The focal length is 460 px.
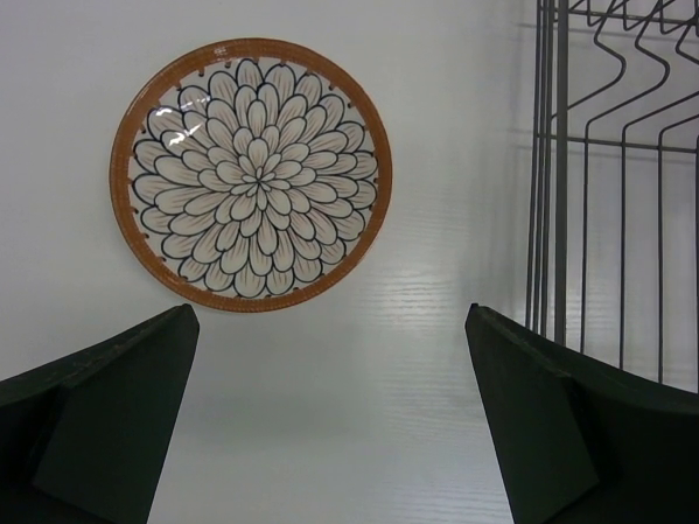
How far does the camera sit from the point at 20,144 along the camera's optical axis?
0.35m

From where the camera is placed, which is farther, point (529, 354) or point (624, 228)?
point (624, 228)

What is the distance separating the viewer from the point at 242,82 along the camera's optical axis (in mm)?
355

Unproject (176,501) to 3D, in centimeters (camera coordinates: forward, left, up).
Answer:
(33.3, 12.7, -17.5)

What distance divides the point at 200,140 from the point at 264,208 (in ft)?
0.24

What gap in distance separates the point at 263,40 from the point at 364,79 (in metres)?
0.09

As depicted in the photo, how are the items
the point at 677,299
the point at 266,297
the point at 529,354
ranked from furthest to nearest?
the point at 677,299
the point at 266,297
the point at 529,354

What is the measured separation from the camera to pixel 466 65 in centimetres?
37.7

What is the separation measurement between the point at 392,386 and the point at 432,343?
45 millimetres

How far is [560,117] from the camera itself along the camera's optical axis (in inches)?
14.57

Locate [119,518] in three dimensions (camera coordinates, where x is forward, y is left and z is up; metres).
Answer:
(0.102, 0.052, -0.058)

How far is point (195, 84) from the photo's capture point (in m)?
0.35

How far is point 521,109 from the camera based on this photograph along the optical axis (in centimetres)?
37.4

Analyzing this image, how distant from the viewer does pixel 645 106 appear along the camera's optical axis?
37.8 cm

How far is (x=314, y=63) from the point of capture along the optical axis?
0.35 metres

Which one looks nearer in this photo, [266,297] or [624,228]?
[266,297]

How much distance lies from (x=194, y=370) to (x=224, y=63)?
236 mm

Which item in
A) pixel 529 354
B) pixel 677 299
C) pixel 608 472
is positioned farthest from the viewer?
pixel 677 299

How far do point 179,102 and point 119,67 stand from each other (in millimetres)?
67

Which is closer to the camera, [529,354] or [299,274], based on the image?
[529,354]

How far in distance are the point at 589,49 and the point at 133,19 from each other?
1.250 feet

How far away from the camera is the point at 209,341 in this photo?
1.135 feet

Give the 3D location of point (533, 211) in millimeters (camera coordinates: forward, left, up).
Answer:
(365, -148, 40)
